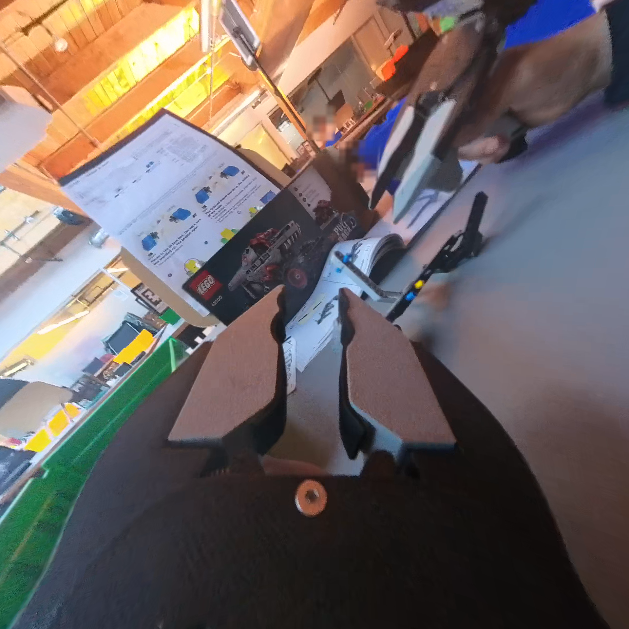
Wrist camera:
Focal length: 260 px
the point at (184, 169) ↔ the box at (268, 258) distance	0.33 m.
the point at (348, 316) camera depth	0.11 m.
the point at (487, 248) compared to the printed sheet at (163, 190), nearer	The point at (487, 248).
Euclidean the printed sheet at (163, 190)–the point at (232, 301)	0.33 m.
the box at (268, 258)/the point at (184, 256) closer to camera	The box at (268, 258).
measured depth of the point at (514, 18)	0.20 m.
